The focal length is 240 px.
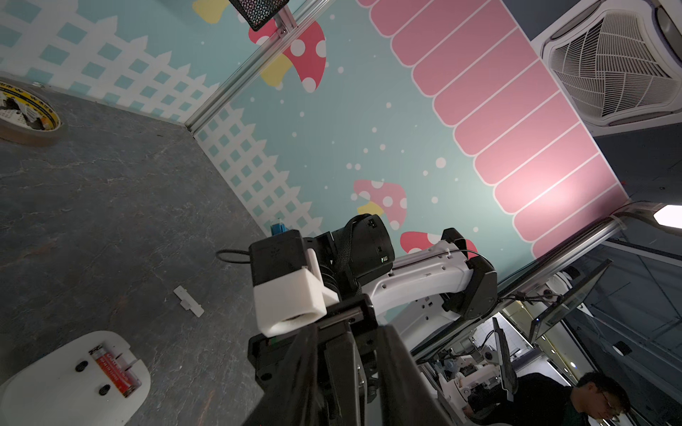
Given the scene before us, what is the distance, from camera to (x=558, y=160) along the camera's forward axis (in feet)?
2.24

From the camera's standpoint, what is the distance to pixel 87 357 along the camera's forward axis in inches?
8.94

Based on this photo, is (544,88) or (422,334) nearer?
(422,334)

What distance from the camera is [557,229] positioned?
2.328 ft

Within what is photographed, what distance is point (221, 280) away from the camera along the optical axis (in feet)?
1.56

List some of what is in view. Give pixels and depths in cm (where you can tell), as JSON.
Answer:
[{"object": "face-down alarm", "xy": [44, 390]}, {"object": "battery", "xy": [114, 372], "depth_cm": 23.7}]

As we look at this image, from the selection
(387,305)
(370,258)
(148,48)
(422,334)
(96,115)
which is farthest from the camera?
(148,48)

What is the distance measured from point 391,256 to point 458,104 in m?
0.62

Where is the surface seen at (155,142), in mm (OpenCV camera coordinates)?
(-446, -144, 564)

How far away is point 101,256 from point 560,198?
3.400 feet

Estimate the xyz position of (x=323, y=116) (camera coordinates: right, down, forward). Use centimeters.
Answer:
(-6.4, -27.0, 75.7)

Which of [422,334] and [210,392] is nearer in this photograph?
[210,392]

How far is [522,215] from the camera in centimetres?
71.5

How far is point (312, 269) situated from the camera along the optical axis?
15.8 centimetres

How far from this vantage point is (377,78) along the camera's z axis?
72.6 cm

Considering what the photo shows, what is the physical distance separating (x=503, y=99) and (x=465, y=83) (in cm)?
11.4

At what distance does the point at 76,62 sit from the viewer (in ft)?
1.47

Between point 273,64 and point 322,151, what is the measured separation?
303 mm
